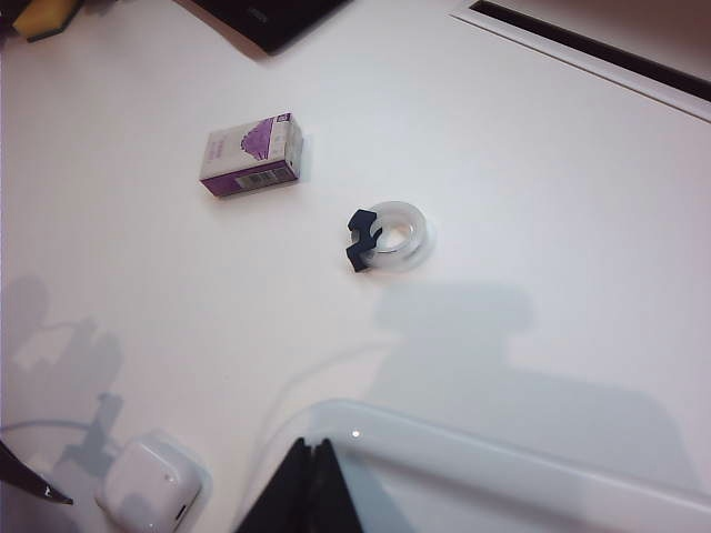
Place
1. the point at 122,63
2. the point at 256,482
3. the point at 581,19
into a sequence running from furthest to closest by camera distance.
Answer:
the point at 122,63 > the point at 581,19 > the point at 256,482

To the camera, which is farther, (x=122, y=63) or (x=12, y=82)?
(x=12, y=82)

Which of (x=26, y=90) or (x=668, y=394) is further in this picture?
(x=26, y=90)

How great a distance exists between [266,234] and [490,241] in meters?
0.166

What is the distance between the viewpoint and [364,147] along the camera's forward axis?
0.397 metres

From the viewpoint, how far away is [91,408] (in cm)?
34.0

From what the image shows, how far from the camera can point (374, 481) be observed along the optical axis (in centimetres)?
25.1

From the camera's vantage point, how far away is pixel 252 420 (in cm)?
29.5

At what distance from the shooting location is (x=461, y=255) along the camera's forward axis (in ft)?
1.023

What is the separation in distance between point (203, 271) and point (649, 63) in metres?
0.347

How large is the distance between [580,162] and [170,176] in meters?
0.343

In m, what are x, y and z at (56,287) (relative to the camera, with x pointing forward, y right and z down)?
(0.425, -0.256, 0.018)

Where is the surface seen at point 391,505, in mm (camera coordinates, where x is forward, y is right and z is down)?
(243, 14, 116)

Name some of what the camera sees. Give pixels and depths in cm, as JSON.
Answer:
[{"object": "purple-and-white box", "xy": [250, 156], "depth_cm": 39.2}, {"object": "small black-and-white clip", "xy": [383, 235], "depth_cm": 33.2}, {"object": "earphone case", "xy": [150, 483], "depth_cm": 26.9}]

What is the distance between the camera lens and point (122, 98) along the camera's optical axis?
57.6cm

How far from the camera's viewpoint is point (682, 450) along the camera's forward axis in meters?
0.219

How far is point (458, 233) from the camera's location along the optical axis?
32.2cm

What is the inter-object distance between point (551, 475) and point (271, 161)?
0.913 feet
